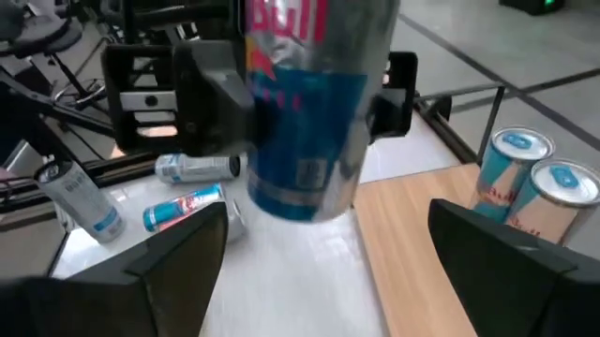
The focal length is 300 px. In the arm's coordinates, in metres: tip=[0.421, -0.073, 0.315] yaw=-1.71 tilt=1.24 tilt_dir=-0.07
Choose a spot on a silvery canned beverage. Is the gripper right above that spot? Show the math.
Silvery canned beverage: at (557, 200)
Where the gripper would land: below the image
Offset right in the image ~ 0.184 m
Offset up in the image ~ 0.102 m
Image right, in the arm's axes = (cos(yaw), sin(yaw)) = (cos(-1.71), sin(-1.71)) = (-0.139, -0.990)
Image up, in the arm's axes = (-sin(yaw), cos(yaw)) = (0.990, -0.139)
Move = offset right * image right + offset up * image up = 0.184 * (-0.139, -0.990) + 0.102 * (0.990, -0.139) = (0.075, -0.196) m
Goal = tip + move = (0.421, -0.073) + (0.075, -0.196) = (0.496, -0.269) m
Length of the move = sqrt(0.075**2 + (-0.196)**2) = 0.210 m
Lined up (within 0.02 m)? 0.210 >= 0.02, so no
